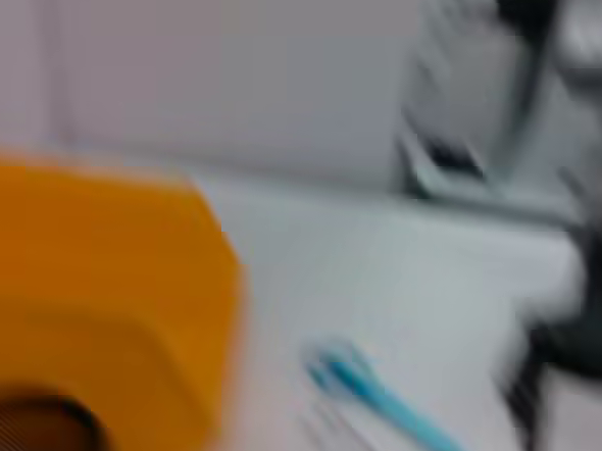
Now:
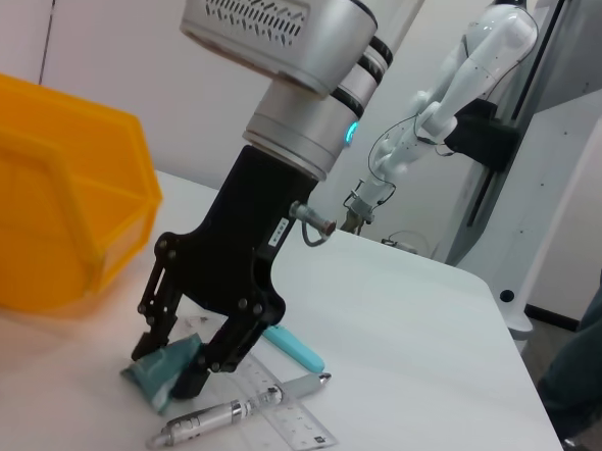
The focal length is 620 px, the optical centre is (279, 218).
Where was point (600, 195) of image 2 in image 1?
out of view
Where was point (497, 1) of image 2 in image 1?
out of view
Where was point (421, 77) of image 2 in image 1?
out of view
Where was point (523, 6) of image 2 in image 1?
out of view
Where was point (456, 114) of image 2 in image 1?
out of view
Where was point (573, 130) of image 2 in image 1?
out of view
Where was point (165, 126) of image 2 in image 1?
[172, 76]
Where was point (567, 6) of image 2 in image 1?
out of view
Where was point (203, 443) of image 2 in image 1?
out of view
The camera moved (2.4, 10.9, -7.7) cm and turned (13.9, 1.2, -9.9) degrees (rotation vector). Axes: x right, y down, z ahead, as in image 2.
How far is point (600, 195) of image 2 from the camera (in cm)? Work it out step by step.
In image 1: out of view, so can't triangulate
Depth by eye ≈ 251.1 cm
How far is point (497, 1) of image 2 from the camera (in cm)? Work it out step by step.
In image 1: out of view, so can't triangulate
Depth by eye ≈ 189.4 cm
